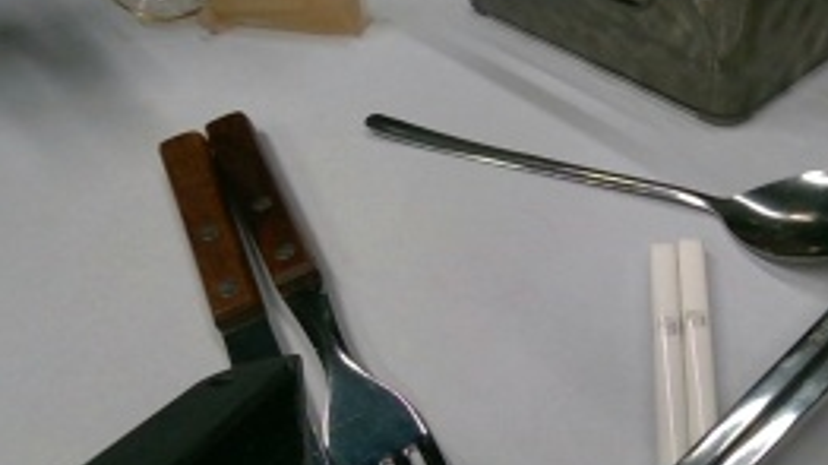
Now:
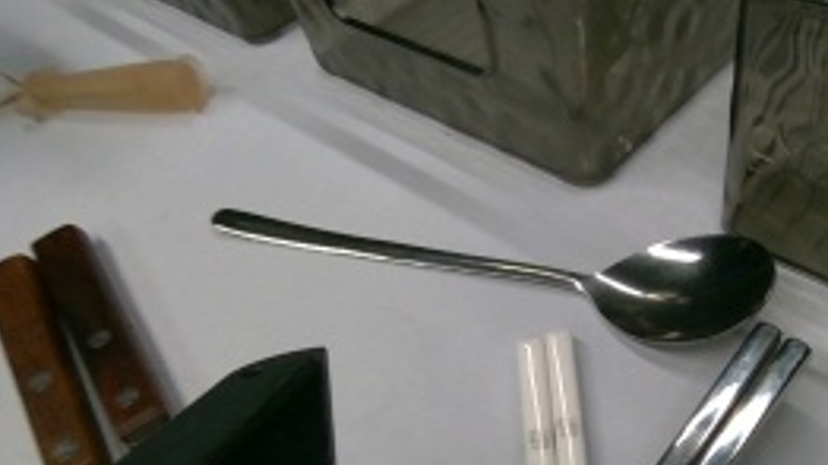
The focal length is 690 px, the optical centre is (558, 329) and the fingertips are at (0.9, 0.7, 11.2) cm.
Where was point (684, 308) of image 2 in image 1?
[817, 230]
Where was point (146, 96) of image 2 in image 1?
[313, 17]
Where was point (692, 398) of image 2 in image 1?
[813, 314]
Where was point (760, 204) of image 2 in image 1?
out of view
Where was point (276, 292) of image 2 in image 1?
[419, 187]
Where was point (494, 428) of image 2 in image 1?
[623, 315]
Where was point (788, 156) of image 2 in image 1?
out of view
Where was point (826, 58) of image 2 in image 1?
out of view
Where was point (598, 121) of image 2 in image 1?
[742, 67]
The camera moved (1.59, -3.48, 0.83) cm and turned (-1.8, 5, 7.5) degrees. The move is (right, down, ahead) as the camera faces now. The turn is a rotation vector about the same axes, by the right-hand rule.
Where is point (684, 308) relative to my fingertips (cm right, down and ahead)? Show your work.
Match in image 1: (817, 230)
Lens distortion: small
Corrected for the turn = (817, 230) rotated by (1.8, -5, -7.5) degrees = (736, 182)
Disparity in y = 182 - 308 = -126 px
Pixels from centre = 182 - 329 = -147 px
Depth = (focal length * move down - pixels from centre * move ahead) / disparity = (690 * (-3.48) - (-147) * 0.83) / (-126) = (-2401.2 - (-122.01)) / (-126) = -2279.19 / (-126) = 18.1 cm
Right of the camera = (x - centre x) * depth / focal length = (684 - 558) * 18.1 / 690 = 3.3 cm
Down from the camera = (y - centre y) * depth / focal length = (308 - 329) * 18.1 / 690 = -0.6 cm
From the fingertips = (right, down, depth) - fingertips = (3.3, -0.6, 18.1) - (0.9, 0.7, 11.2) = (2.4, -1.3, 6.9) cm
If I closed now, would that point be between the fingertips? no
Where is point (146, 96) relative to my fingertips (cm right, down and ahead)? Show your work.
Match in image 1: (313, 17)
Lens distortion: small
Corrected for the turn = (313, 17) rotated by (1.8, -5, -7.5) degrees = (196, 19)
Disparity in y = 19 - 96 = -77 px
Pixels from centre = 19 - 329 = -310 px
Depth = (focal length * move down - pixels from centre * move ahead) / disparity = (690 * (-3.48) - (-310) * 0.83) / (-77) = (-2401.2 - (-257.3)) / (-77) = -2143.9 / (-77) = 27.8 cm
Right of the camera ~ -16.8 cm
Down from the camera ~ -9.5 cm
From the fingertips = (right, down, depth) - fingertips = (-16.8, -9.5, 27.8) - (0.9, 0.7, 11.2) = (-17.7, -10.2, 16.6) cm
If I closed now, would that point be between the fingertips? no
